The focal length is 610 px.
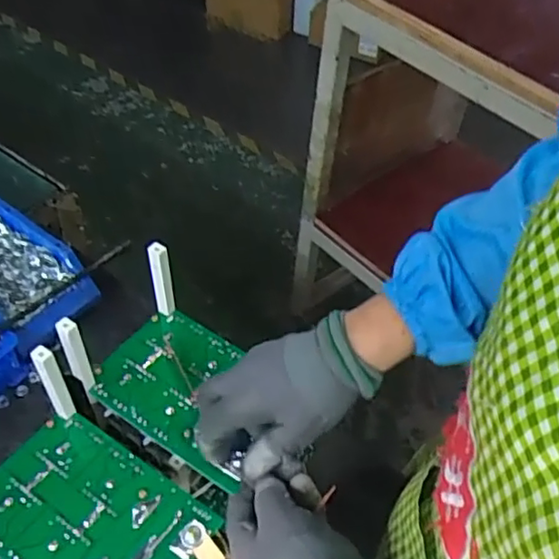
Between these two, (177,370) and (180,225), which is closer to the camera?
(177,370)

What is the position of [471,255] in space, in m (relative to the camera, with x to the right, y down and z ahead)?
(0.126, -0.016, 0.400)

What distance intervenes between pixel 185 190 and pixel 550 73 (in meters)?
1.317

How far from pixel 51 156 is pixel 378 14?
53.21 inches

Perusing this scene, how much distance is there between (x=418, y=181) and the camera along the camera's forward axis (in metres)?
1.407

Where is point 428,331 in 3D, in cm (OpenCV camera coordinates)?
(10.0, 3.5, 40.9)

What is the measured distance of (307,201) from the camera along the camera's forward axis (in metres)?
1.257

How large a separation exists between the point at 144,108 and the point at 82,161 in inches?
13.23

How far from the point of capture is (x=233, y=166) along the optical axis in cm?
199.9

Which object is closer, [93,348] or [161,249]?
[161,249]

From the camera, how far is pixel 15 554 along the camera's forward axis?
1.405 ft

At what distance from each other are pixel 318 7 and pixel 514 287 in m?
2.256

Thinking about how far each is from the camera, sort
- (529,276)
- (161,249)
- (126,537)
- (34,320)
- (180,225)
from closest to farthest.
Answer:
(529,276)
(126,537)
(161,249)
(34,320)
(180,225)

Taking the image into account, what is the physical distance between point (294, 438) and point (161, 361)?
15.5 cm

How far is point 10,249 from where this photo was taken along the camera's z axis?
715 mm

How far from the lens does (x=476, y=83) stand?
831 millimetres

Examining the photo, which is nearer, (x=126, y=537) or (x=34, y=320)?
(x=126, y=537)

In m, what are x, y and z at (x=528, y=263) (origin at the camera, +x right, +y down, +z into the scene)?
(0.099, -0.006, 0.242)

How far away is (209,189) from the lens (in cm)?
195.7

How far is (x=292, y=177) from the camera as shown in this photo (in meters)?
1.967

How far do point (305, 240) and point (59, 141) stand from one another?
3.406 ft

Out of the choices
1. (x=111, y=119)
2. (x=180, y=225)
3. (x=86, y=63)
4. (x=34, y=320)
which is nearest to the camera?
(x=34, y=320)

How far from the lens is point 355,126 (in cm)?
119.5
